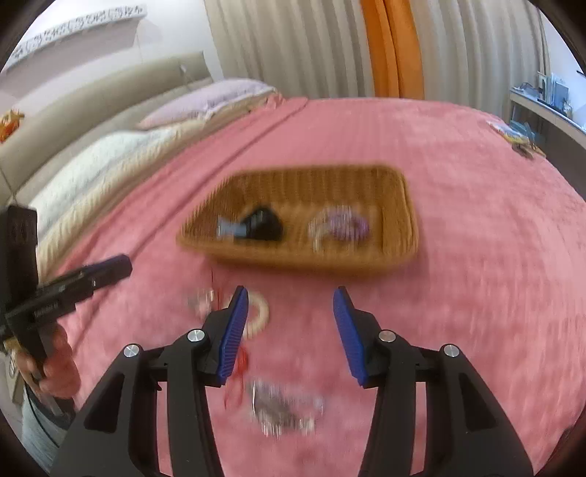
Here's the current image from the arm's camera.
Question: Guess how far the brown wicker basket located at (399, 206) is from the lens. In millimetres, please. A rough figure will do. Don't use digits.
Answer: Two hundred forty millimetres

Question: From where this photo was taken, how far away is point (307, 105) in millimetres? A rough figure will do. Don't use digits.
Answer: One thousand seventy-six millimetres

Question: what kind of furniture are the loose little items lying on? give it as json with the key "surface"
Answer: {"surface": "bed"}

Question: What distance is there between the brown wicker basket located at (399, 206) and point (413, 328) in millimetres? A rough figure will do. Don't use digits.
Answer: One hundred thirty-seven millimetres

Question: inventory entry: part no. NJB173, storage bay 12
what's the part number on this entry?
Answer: NJB173

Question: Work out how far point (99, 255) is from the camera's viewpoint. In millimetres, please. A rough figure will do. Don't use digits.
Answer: Three hundred seventy-five millimetres

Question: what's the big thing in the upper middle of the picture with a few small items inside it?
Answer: it's a rectangular brown basket.

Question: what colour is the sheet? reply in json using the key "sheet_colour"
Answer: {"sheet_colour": "pink"}

